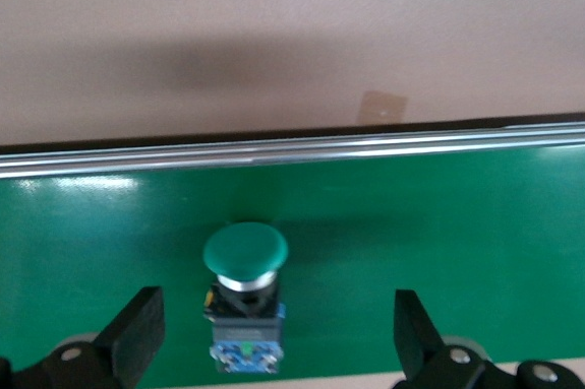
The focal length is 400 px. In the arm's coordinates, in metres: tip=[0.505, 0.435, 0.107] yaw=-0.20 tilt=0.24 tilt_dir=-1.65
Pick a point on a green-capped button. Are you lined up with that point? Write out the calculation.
Green-capped button: at (243, 251)
Where the gripper would land: (284, 251)
Error right in the image ≈ -0.020 m
Error up in the image ≈ 0.001 m
Image right, in the arm's axes = (cos(yaw), sin(yaw)) = (cos(-0.20), sin(-0.20)) = (0.980, -0.199)
Image up, in the arm's axes = (-sin(yaw), cos(yaw)) = (0.199, 0.980)
Move = error right * image right + error up * image up = -0.020 * (0.980, -0.199) + 0.001 * (0.199, 0.980) = (-0.019, 0.005) m
Target = tip + move = (0.505, 0.435) + (-0.019, 0.005) = (0.486, 0.440) m
Distance to move = sqrt((-0.019)^2 + 0.005^2) = 0.01965 m
Lined up (within 0.02 m)? 0.01965 < 0.02, so yes
